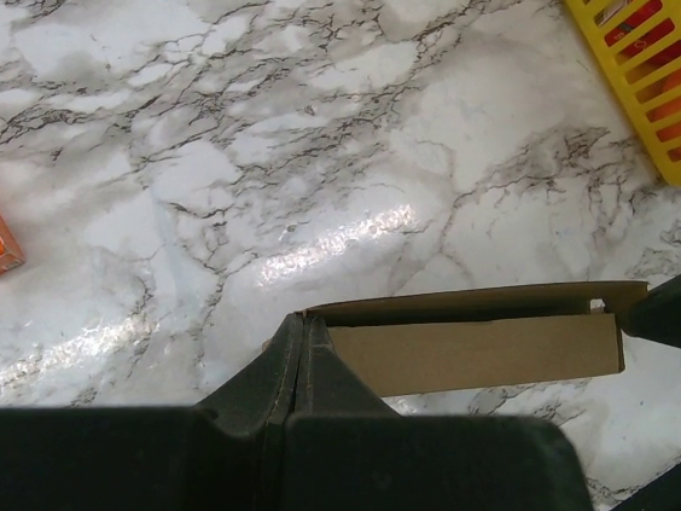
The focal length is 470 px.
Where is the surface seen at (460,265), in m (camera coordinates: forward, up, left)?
(0.275, -0.006, -0.069)

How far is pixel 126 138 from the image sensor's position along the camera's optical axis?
0.238 meters

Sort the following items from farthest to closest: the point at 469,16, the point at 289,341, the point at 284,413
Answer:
the point at 469,16 → the point at 289,341 → the point at 284,413

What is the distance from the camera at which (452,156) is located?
0.289 m

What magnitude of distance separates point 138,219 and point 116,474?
221mm

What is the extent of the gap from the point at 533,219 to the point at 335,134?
0.133m

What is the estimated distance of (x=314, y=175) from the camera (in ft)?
0.859

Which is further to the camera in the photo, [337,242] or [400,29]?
[400,29]

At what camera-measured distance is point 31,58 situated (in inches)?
9.19

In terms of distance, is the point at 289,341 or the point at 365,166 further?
the point at 365,166

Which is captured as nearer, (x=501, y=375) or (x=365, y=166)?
(x=501, y=375)

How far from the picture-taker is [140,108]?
243 millimetres

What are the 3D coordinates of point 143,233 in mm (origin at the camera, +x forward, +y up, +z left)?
(230, 11, 98)

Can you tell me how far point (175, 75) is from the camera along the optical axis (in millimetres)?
252

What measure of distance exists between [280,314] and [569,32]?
0.283 metres

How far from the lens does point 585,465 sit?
26.9cm

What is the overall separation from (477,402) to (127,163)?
0.224 meters

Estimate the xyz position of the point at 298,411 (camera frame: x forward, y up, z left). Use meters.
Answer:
(0.076, -0.025, 0.007)

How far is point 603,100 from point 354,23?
18.1cm

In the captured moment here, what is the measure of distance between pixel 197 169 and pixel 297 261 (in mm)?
71

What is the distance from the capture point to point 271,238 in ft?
0.812

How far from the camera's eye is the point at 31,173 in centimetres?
22.2

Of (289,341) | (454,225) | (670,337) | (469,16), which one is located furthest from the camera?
(469,16)
